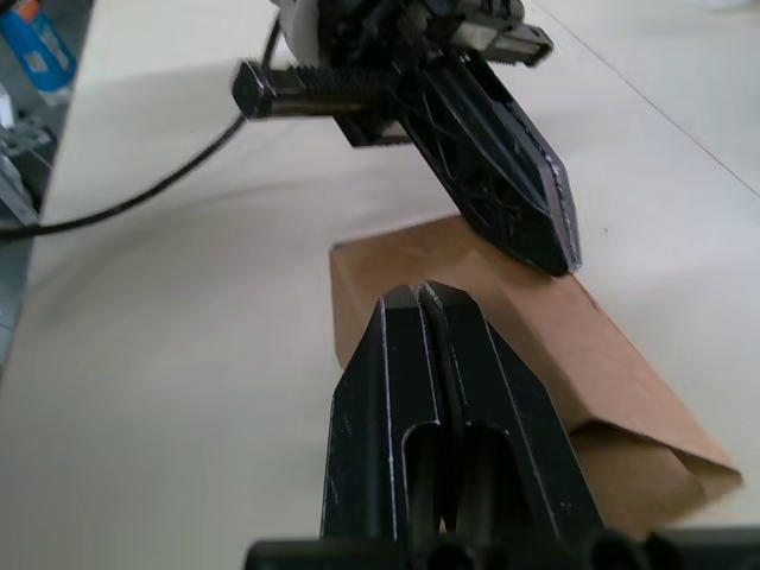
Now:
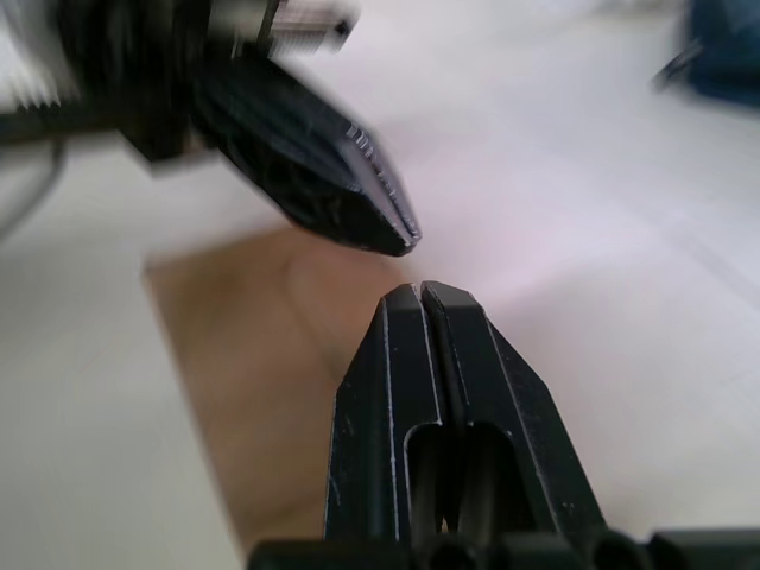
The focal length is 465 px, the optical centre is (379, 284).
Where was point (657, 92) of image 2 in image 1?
out of view
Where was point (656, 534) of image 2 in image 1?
on the gripper
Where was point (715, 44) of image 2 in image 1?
out of view
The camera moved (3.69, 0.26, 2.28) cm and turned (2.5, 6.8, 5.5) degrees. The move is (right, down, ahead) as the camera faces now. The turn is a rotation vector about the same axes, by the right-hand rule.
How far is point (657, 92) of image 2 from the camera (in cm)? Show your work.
In image 1: out of view, so can't triangulate
Estimated depth ≈ 34.2 cm
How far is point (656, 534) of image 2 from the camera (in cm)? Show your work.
In image 1: it moves with the camera, so can't triangulate
Estimated depth ≈ 4.8 cm
